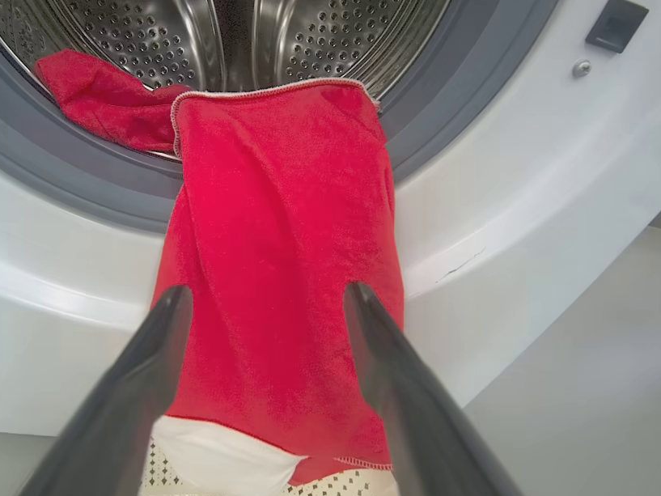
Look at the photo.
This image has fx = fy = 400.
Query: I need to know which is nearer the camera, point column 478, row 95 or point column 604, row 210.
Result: That would be point column 478, row 95.
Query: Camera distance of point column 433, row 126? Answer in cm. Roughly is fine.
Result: Looks like 21 cm.
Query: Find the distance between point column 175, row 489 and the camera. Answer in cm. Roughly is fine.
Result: It's 39 cm away.
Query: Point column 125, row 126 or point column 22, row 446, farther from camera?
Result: Point column 22, row 446 is further away.
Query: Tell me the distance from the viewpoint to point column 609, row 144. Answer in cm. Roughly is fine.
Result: Looks like 22 cm.
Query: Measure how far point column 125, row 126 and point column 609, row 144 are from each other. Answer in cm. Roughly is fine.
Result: 28 cm or so.
